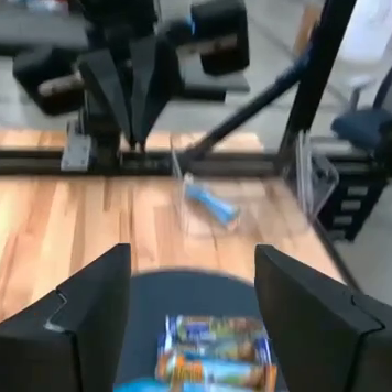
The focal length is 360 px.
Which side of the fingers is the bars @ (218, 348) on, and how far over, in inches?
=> About 2.2 inches right.
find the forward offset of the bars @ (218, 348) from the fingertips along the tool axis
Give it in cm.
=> 22.8 centimetres along the approach axis.
